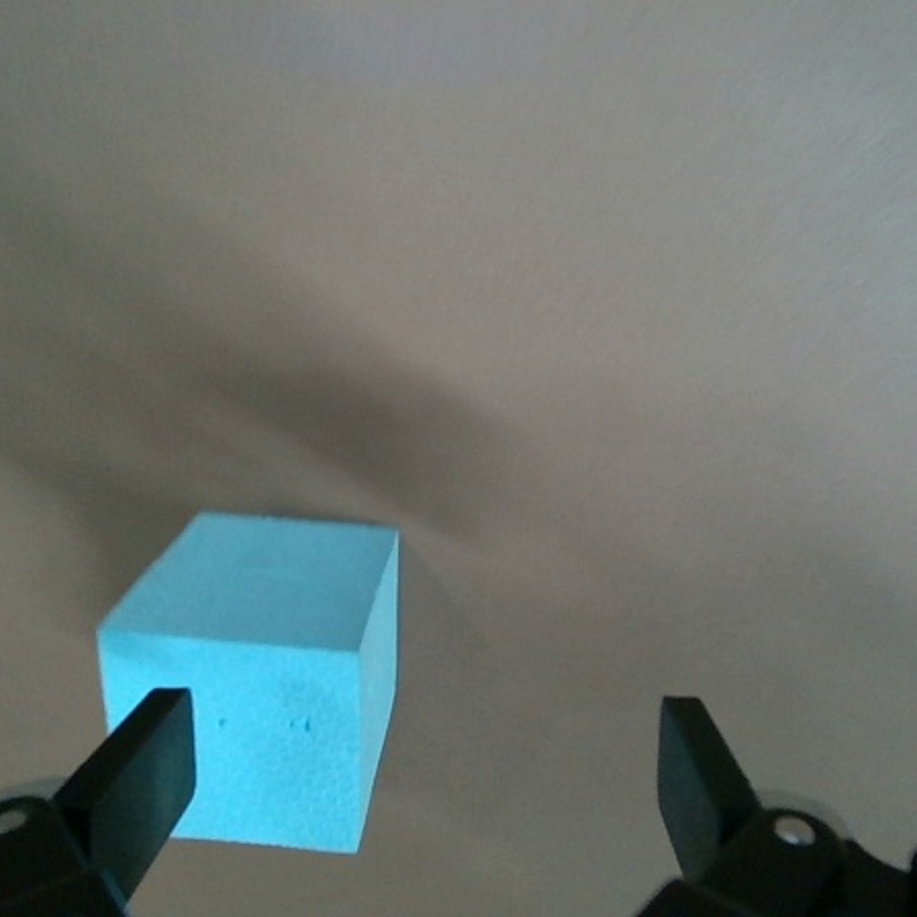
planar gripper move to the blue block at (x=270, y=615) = left 1.4 inches and up 0.8 inches
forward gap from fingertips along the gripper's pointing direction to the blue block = 0.5 inches
